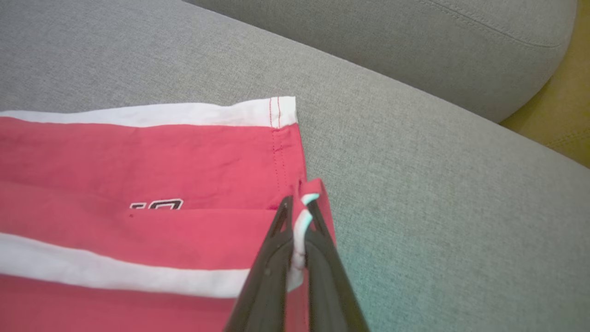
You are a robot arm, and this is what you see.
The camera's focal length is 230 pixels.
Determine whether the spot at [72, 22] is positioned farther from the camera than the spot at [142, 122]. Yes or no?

Yes

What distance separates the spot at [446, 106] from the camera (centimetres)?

18.7 cm

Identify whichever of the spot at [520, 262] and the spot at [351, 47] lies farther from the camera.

The spot at [351, 47]

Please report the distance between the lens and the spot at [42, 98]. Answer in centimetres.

15.0 cm

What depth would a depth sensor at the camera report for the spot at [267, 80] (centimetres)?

17.2 cm

